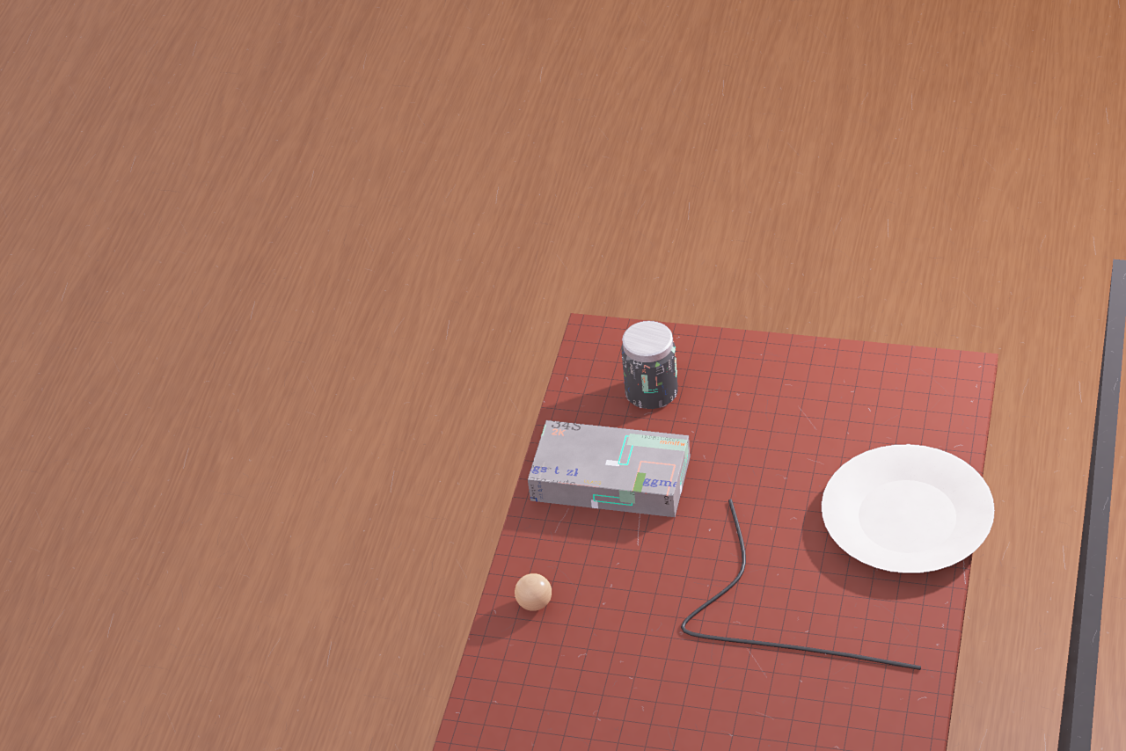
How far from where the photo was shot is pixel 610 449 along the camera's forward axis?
281.4 centimetres

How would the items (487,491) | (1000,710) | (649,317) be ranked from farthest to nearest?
(649,317) → (487,491) → (1000,710)

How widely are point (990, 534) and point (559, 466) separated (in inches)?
49.71

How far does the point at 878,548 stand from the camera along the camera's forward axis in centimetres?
271.3

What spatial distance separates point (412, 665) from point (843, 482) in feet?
3.853

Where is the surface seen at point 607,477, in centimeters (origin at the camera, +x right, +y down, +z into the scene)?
(5.3, 12.1, 278.3)

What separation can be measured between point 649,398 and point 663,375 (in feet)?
0.134

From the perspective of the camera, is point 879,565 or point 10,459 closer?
point 879,565

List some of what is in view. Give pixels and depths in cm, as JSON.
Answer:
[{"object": "box", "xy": [610, 468], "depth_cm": 279.2}]

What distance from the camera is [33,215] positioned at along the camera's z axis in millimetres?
4617

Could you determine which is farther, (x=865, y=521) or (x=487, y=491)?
(x=487, y=491)

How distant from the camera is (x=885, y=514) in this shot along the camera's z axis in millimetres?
2751

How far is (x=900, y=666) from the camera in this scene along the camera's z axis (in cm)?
259.6

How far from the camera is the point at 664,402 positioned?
2.900 metres

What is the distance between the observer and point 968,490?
2756 millimetres

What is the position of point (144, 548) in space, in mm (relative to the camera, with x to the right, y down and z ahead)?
(-713, 295, 3968)

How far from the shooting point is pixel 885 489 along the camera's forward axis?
2780 millimetres

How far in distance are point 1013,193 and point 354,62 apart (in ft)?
4.615
